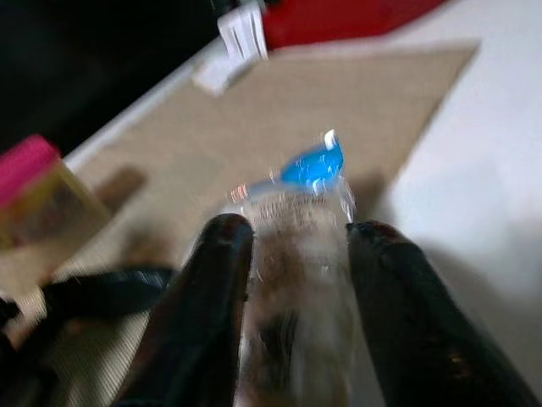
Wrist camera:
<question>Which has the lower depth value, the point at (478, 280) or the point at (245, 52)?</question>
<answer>the point at (478, 280)</answer>
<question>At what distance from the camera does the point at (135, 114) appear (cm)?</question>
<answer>43.4cm</answer>
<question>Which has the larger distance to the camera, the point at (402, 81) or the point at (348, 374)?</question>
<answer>the point at (402, 81)</answer>
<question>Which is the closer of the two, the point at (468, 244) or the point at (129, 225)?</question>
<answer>the point at (468, 244)</answer>
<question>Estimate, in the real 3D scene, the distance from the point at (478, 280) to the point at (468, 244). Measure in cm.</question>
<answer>1.5cm</answer>
